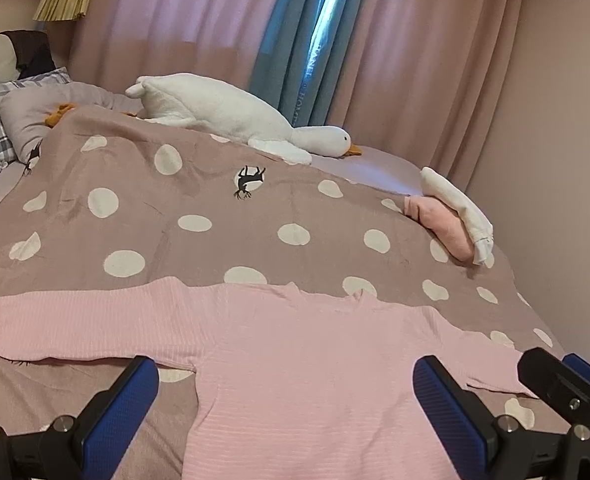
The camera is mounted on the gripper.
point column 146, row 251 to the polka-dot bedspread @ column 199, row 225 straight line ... 137 mm
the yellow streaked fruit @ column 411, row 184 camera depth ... can't see any yellow streaked fruit
